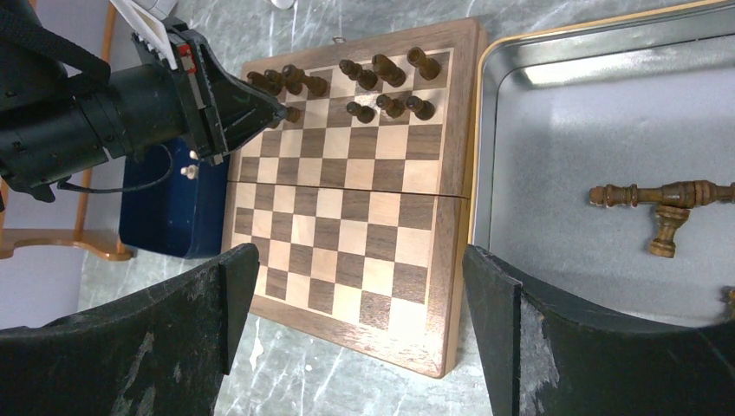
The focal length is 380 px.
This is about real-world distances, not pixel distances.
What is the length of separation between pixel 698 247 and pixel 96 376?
30.0 cm

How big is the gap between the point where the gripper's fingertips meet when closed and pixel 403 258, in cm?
17.0

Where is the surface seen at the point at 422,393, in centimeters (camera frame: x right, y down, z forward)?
(4.2, 16.3, 32.4)

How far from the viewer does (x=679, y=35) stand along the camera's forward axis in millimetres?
232

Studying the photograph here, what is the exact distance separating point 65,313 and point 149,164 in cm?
41.8

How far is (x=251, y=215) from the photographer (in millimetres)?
420

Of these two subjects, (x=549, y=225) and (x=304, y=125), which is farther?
(x=304, y=125)

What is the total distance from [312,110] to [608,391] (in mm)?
359

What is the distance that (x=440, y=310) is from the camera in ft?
0.964

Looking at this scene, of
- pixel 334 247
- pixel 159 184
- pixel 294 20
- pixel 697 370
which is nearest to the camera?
pixel 697 370

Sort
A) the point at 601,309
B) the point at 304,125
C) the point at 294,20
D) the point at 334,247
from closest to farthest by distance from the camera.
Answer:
the point at 601,309 < the point at 334,247 < the point at 304,125 < the point at 294,20

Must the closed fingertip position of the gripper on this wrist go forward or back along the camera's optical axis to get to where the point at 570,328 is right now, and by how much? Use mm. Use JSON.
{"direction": "back", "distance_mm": 80}

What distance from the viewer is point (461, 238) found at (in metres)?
0.295

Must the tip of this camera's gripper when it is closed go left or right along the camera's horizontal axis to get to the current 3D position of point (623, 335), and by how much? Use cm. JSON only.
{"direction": "right", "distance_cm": 4.2}

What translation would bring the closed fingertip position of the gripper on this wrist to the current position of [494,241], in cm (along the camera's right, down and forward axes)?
(10.0, 0.9, 14.7)

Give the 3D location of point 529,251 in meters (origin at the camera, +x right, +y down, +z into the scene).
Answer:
(0.117, 0.034, 0.283)

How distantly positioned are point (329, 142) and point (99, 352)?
314 millimetres

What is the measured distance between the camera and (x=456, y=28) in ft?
0.993

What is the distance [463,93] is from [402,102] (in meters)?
0.054

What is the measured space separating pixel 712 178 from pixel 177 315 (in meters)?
0.294

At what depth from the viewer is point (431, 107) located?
12.06 inches

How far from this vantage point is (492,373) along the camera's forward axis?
11.3 centimetres

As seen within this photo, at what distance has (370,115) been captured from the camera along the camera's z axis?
339 millimetres

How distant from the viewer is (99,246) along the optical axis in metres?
0.616

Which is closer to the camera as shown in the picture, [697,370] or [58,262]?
[697,370]

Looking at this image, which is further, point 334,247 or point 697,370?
point 334,247

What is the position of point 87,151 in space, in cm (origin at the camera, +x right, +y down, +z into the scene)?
(-19.3, -3.7, 24.9)
